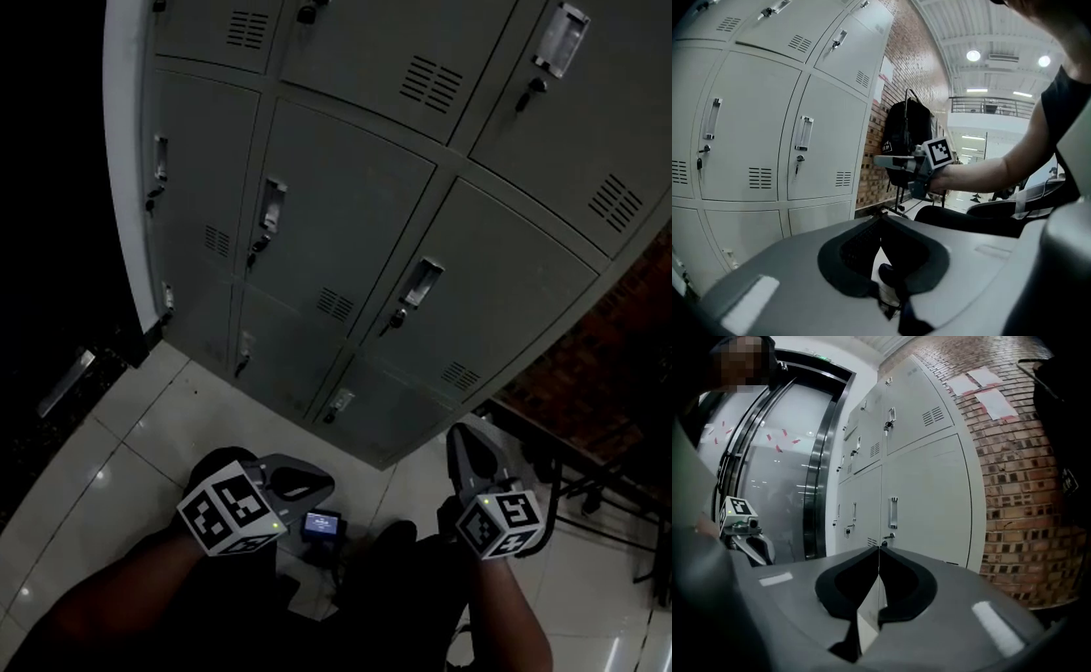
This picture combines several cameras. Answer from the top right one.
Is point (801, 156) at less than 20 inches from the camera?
Yes.
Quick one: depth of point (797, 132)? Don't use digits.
Eleven inches.
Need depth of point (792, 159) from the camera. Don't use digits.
Eleven inches.
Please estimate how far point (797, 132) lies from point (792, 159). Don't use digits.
Three inches.
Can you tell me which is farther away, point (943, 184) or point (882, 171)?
Point (882, 171).
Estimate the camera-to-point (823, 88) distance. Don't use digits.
Twelve inches.
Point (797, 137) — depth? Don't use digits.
Eleven inches.
